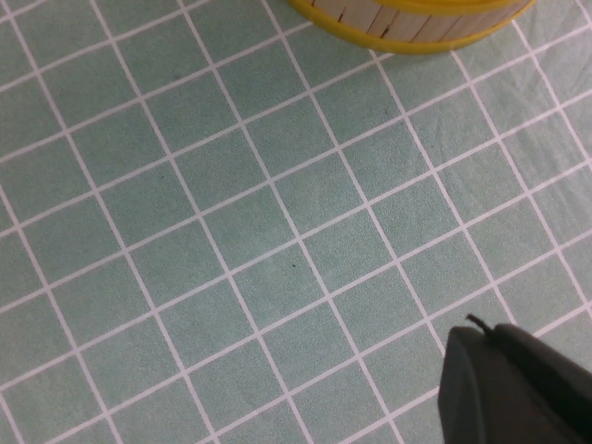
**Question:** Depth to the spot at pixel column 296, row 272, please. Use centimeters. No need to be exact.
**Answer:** Relative to the camera, the spot at pixel column 296, row 272 sits at a depth of 34 centimeters.

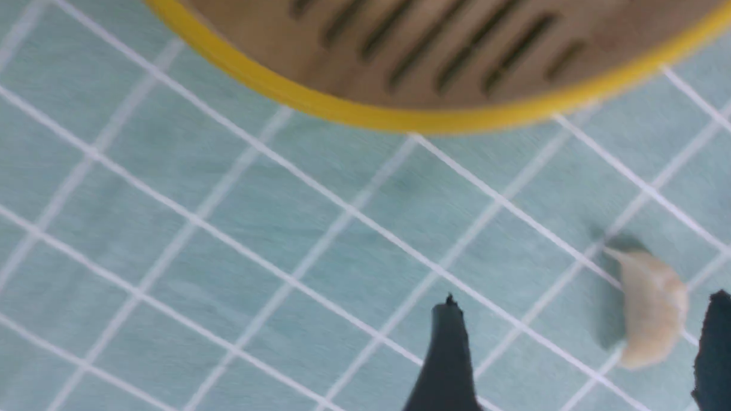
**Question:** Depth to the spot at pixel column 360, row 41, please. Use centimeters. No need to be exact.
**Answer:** Relative to the camera, the spot at pixel column 360, row 41 sits at a depth of 19 centimeters.

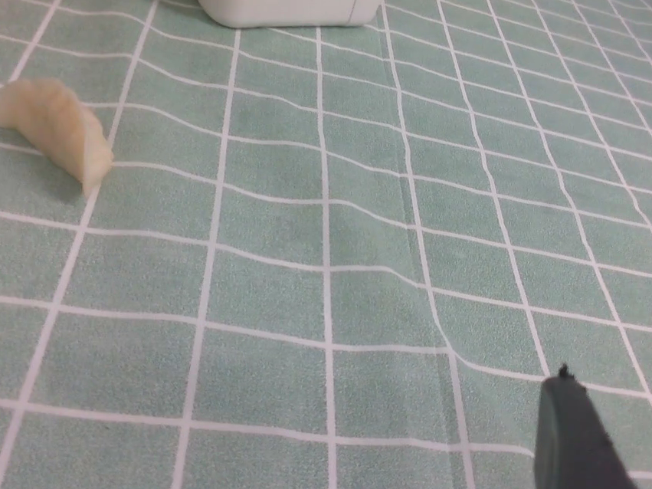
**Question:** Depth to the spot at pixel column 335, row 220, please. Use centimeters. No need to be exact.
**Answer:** Relative to the camera, the spot at pixel column 335, row 220 sits at a depth of 31 centimeters.

